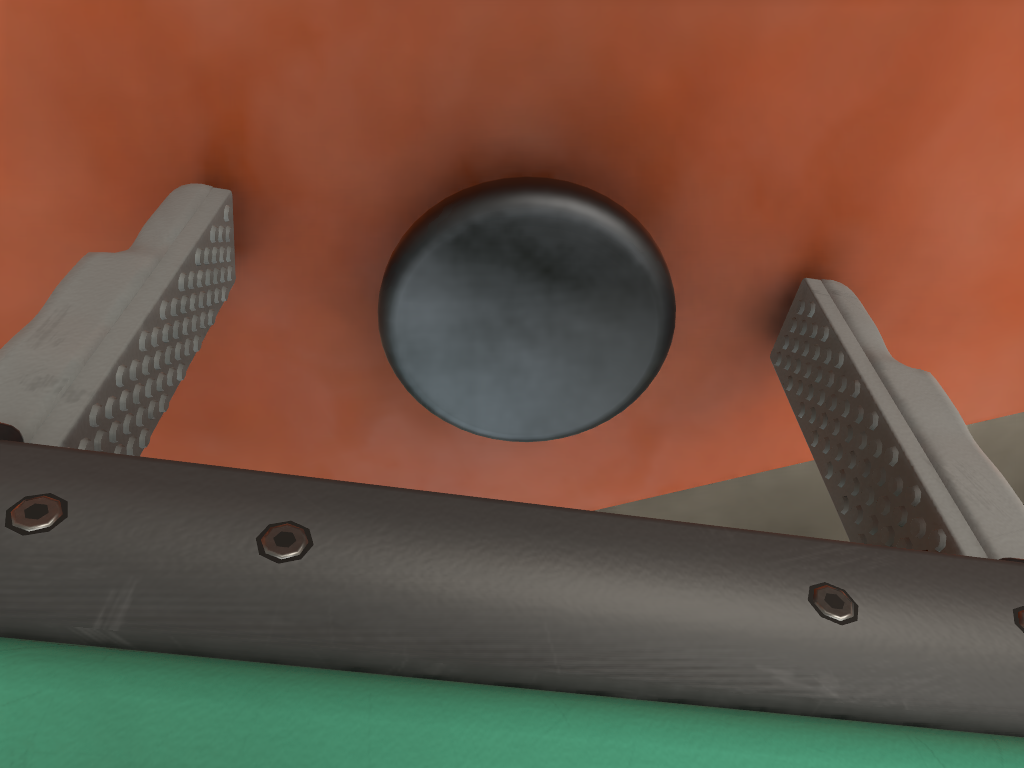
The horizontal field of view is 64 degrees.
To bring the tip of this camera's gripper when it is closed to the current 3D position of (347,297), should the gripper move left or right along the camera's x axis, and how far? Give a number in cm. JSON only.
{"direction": "left", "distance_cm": 3.6}

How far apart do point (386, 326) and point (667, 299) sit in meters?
0.051

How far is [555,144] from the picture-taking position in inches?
6.02

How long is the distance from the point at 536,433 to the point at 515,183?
0.052m

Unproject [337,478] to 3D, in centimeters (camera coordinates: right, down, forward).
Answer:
(-4.3, 2.3, 20.3)

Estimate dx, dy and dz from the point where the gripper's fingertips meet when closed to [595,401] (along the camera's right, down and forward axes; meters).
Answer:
(0.015, 0.024, -0.003)

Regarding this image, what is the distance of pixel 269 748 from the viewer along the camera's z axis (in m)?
0.056

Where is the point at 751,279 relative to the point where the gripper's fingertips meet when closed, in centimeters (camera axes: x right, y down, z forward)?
(4.8, -0.1, 0.6)

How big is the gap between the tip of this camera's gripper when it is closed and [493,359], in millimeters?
19

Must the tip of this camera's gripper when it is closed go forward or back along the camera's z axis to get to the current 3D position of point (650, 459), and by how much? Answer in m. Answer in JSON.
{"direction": "forward", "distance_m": 0.036}

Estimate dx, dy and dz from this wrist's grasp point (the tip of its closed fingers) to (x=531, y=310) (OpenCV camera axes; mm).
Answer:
(2, 8, -15)

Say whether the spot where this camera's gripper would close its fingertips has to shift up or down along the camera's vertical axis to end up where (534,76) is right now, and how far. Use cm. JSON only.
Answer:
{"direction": "up", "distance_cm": 3.3}

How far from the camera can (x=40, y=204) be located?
0.160 m

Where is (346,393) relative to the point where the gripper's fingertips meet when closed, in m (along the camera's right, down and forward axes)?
(-0.039, 0.023, 0.024)

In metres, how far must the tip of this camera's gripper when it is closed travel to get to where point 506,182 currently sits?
0.028

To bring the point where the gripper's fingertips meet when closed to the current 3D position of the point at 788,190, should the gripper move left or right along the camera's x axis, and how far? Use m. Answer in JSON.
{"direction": "right", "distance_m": 0.052}

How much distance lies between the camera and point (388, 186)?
0.518 feet

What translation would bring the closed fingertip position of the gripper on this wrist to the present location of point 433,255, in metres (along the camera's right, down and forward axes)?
(-0.015, -0.001, -0.021)

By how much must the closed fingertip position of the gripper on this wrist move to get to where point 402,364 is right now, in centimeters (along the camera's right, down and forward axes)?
(-2.2, 1.7, -0.8)
